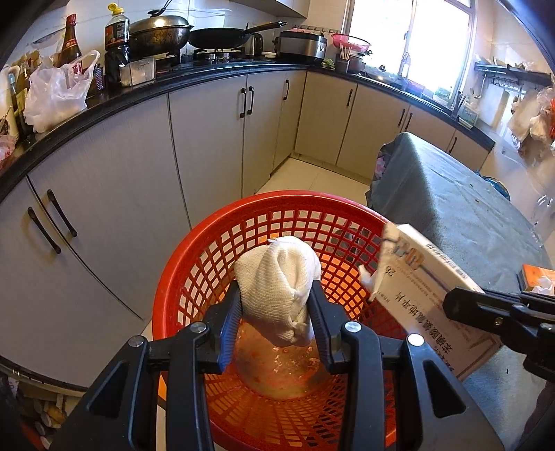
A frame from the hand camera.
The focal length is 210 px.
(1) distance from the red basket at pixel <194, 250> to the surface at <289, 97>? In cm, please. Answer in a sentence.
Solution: Measured point to point, the red basket at pixel <194, 250> and the surface at <289, 97> are 125.1 cm apart.
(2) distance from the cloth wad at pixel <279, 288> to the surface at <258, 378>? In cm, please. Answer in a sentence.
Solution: Measured point to point, the cloth wad at pixel <279, 288> and the surface at <258, 378> are 19.3 cm apart.
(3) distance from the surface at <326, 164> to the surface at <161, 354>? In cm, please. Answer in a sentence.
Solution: Measured point to point, the surface at <326, 164> and the surface at <161, 354> are 168.2 cm apart.
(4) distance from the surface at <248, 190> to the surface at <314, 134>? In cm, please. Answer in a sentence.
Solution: Measured point to point, the surface at <248, 190> and the surface at <314, 134> are 71.6 cm apart.
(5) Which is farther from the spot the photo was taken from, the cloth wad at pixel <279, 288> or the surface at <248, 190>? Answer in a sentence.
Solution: Given the cloth wad at pixel <279, 288> and the surface at <248, 190>, the farther one from the lens is the surface at <248, 190>.
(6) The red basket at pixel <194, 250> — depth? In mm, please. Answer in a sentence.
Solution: Looking through the camera, the red basket at pixel <194, 250> is about 141 mm away.
